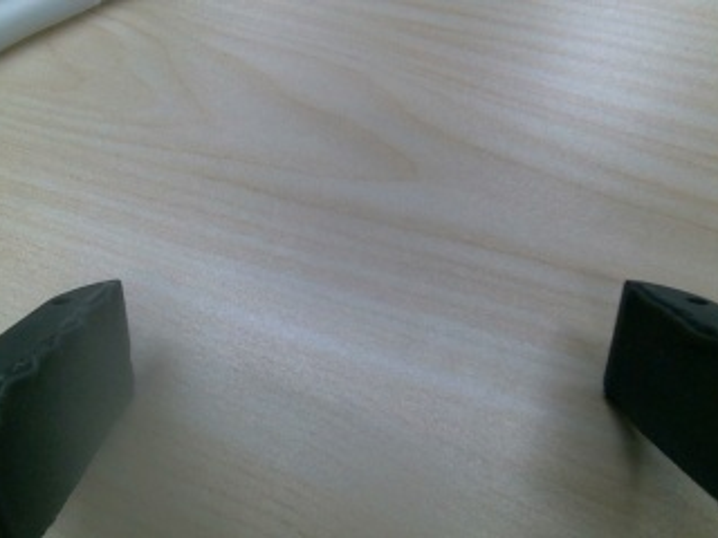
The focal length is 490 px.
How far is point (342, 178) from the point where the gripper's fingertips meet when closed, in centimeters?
3.0

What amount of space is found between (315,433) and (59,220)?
0.078m

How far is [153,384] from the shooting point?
9.5cm

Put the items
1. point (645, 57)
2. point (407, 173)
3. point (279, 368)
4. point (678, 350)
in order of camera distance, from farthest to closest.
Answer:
point (645, 57) > point (407, 173) > point (279, 368) > point (678, 350)

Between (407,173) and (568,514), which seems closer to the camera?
(568,514)

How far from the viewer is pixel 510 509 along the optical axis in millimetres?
90

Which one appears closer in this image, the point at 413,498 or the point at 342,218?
the point at 413,498

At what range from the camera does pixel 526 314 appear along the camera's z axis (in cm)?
10.7

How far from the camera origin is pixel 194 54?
13.6cm

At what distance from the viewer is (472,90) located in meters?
0.135

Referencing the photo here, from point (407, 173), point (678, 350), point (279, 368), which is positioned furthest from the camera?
point (407, 173)

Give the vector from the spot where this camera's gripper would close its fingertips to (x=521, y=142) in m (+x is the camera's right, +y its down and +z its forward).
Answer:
(0.041, -0.039, 0.015)

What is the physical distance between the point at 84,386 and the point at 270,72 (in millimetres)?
99

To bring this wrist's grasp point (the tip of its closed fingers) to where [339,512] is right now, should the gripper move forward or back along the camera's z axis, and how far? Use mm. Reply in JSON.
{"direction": "back", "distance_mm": 25}

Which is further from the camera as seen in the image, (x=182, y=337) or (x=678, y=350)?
(x=182, y=337)

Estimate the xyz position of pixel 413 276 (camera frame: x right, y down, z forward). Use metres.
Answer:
(0.012, 0.002, 0.109)

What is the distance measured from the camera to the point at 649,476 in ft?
0.308

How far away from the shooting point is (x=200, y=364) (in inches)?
3.83

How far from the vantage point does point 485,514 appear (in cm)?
8.9

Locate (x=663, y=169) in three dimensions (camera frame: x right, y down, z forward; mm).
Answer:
(76, -25, 126)

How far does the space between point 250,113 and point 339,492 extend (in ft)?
0.309

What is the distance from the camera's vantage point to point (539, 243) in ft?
0.377

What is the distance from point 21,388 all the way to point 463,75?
0.418ft

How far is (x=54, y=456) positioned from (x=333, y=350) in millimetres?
53

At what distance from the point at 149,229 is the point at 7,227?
0.034m

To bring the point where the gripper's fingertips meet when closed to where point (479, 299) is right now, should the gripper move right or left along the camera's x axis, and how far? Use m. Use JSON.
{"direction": "right", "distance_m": 0.025}

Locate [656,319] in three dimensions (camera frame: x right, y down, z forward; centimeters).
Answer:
(4.5, 0.8, 7.7)
